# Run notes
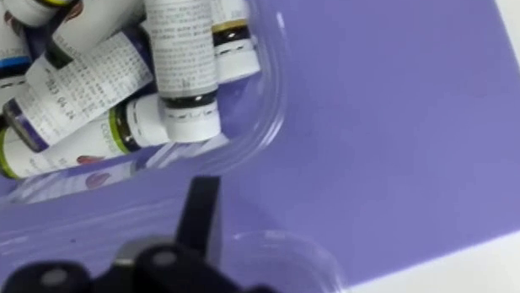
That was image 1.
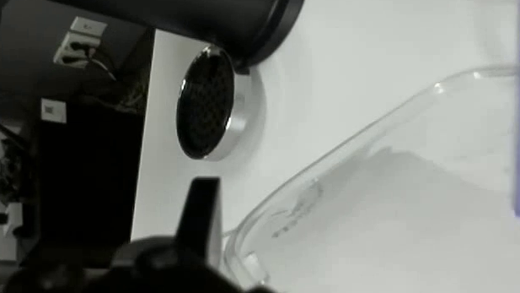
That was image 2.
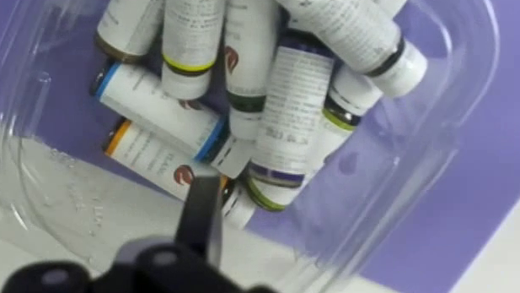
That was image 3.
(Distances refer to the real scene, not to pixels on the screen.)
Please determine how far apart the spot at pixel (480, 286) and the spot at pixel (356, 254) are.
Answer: 7.0 cm
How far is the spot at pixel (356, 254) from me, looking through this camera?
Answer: 33.6 cm
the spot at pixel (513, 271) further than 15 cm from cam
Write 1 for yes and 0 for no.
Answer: 1
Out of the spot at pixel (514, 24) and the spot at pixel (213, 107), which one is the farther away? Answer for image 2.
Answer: The spot at pixel (213, 107)
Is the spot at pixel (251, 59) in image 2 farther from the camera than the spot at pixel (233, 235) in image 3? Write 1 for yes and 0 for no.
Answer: 1
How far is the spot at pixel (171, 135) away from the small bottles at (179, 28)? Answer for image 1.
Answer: 4.4 cm
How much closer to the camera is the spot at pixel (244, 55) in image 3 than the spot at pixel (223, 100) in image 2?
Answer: 20.9 cm
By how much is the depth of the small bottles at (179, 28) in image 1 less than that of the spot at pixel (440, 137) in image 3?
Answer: 6.0 cm
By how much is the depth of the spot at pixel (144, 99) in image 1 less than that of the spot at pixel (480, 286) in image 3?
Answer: 6.5 cm
